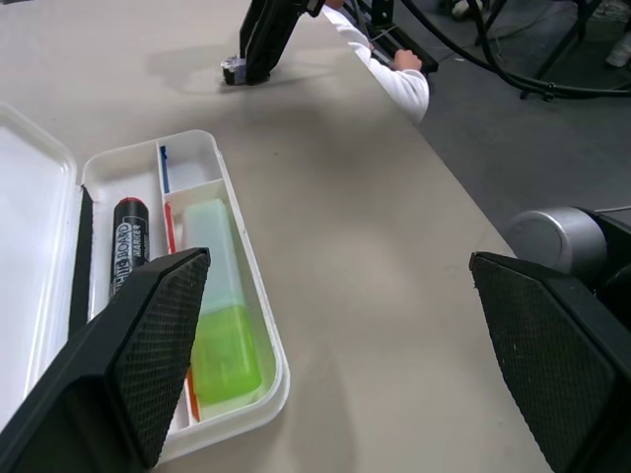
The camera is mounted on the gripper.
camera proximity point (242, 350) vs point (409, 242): Point (242, 350)
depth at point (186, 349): 8.6 centimeters
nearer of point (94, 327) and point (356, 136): Point (94, 327)
